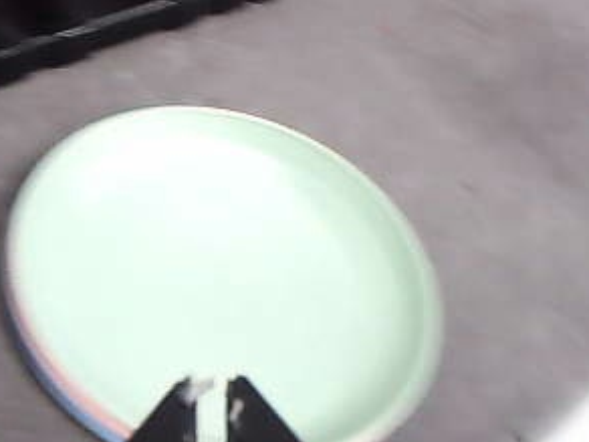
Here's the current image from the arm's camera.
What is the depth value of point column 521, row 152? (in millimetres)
618 millimetres
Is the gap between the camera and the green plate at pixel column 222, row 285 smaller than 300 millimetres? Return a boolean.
false
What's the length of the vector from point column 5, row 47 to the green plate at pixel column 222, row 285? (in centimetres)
17.5 centimetres
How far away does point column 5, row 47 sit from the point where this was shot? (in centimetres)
48.2 centimetres
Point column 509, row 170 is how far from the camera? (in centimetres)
60.3 centimetres
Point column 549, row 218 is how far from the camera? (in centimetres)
58.9 centimetres
